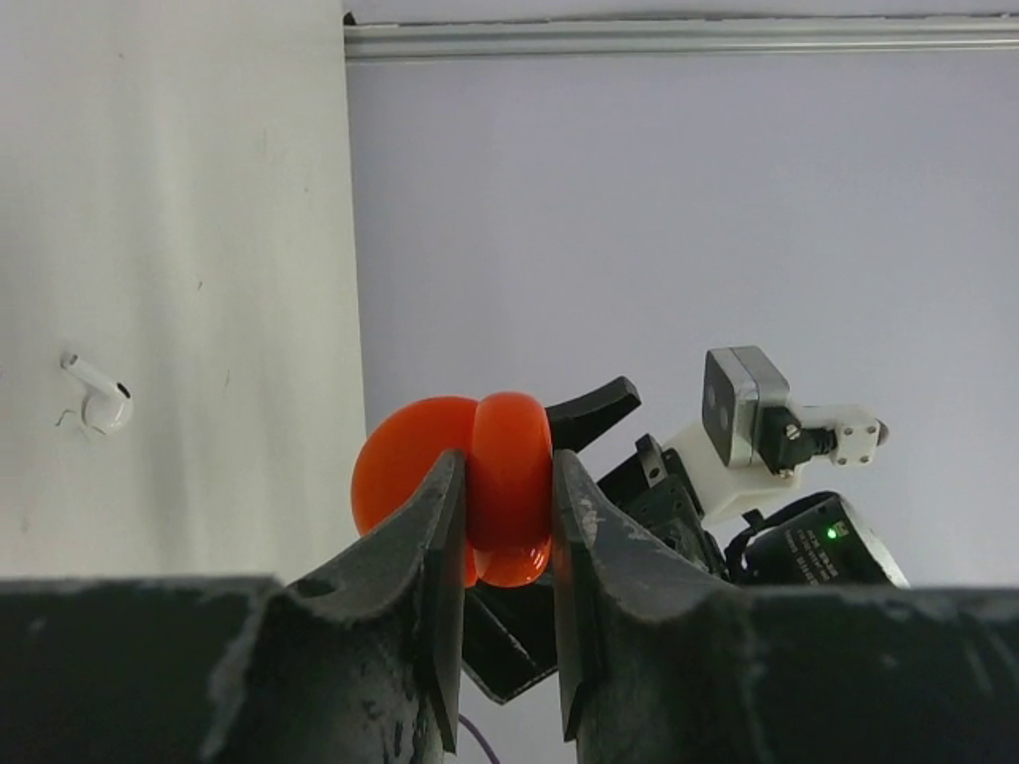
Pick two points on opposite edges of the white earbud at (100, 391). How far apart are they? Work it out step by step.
Real span ≈ 2.6 cm
Opposite edges: (90, 365), (116, 430)
Span in pixels = √((116 − 90)² + (430 − 365)²) = 70 px
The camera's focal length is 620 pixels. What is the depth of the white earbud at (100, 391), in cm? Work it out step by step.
Distance from the camera = focal length × real span ÷ span in pixels = 620 × 2.6 ÷ 70 = 23.0 cm
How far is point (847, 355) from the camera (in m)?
0.81
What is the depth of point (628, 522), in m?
0.10
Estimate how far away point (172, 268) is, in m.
0.29
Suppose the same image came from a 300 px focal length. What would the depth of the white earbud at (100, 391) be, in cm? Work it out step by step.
Distance from the camera = focal length × real span ÷ span in pixels = 300 × 2.6 ÷ 70 = 11.1 cm
